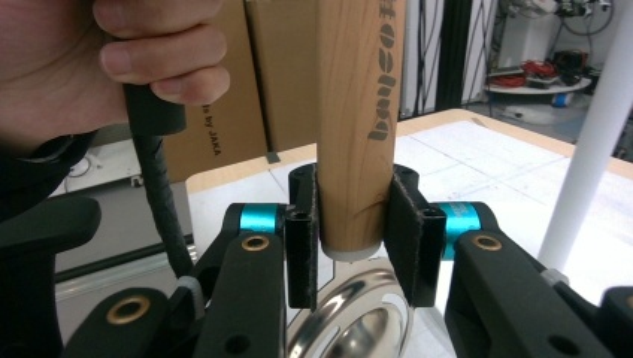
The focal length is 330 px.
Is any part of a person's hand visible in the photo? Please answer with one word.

Yes

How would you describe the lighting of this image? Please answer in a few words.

Bright indoor lighting

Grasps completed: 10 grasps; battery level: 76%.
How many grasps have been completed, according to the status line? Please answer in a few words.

10 grasps

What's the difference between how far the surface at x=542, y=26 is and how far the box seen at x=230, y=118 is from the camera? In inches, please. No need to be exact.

33 in

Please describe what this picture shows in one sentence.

A gripper with black jaws holds a wooden handle above a shiny metal object on a white surface, while a person's hand grips a black handle at the left and cardboard is visible in the background.

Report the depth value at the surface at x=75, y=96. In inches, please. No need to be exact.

6 in

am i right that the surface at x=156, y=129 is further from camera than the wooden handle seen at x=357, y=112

yep

